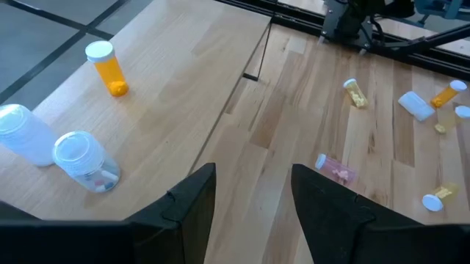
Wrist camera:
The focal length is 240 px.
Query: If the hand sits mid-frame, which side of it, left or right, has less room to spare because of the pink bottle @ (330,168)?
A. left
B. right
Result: B. right
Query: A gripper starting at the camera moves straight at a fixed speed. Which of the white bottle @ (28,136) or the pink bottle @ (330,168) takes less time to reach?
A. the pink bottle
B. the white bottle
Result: B. the white bottle
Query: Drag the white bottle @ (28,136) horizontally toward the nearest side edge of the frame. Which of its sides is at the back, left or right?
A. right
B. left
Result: A. right
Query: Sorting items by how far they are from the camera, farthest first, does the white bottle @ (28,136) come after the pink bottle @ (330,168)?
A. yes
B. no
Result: A. yes
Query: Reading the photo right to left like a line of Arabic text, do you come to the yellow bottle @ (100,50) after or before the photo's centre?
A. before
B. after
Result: B. after
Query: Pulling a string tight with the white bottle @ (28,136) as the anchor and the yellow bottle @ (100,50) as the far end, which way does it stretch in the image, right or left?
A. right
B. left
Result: A. right
